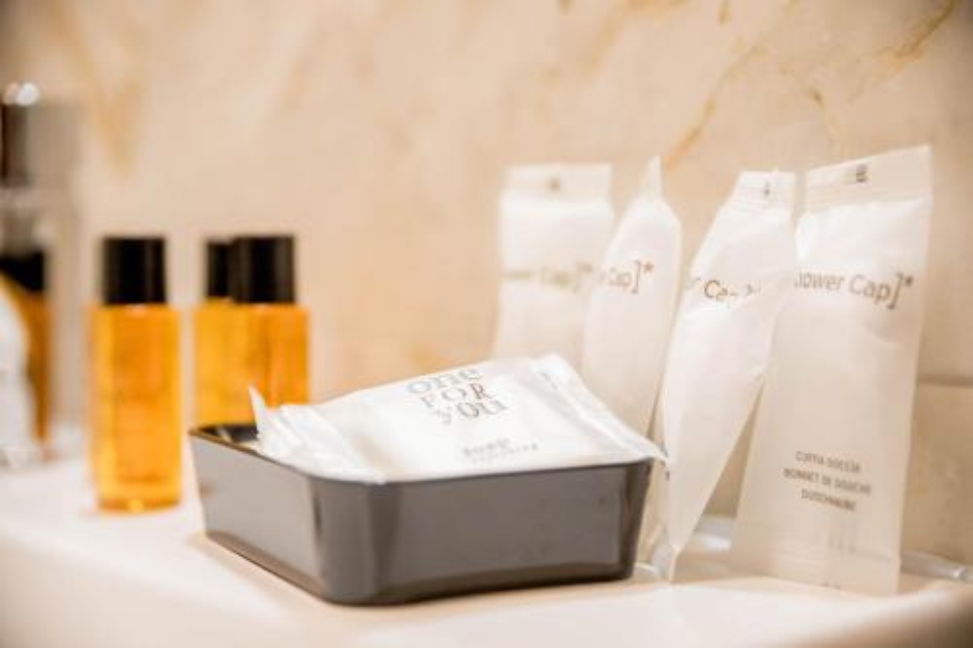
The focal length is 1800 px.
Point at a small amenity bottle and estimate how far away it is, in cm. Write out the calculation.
Location: (135, 380)
Edge pixels: (133, 238), (137, 510)
Apparent span = √((137 - 133)² + (510 - 238)²) = 272 px
Physical span ≈ 9.0 cm
Distance from the camera = focal length · physical span / apparent span = 1800 · 9.0 / 272 = 59.6 cm
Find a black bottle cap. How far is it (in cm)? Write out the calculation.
Location: (261, 269)
Edge pixels: (259, 302), (265, 236)
Apparent span = √((265 - 259)² + (302 - 236)²) = 66 px
Physical span ≈ 2.1 cm
Distance from the camera = focal length · physical span / apparent span = 1800 · 2.1 / 66 = 57.3 cm
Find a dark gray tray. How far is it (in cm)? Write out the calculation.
Location: (417, 524)
Edge pixels: (203, 512), (635, 536)
Apparent span = √((635 - 203)² + (536 - 512)²) = 433 px
Physical span ≈ 10.7 cm
Distance from the camera = focal length · physical span / apparent span = 1800 · 10.7 / 433 = 44.5 cm
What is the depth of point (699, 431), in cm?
46.5
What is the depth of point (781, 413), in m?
0.47
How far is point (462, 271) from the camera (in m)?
0.60
